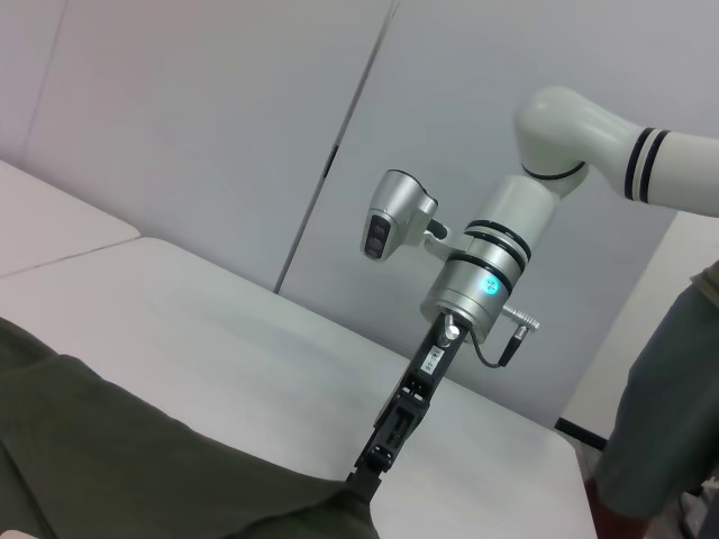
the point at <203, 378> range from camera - 59.3 cm.
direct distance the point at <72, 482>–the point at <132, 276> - 34.7 cm.
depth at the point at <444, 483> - 59.6 cm.
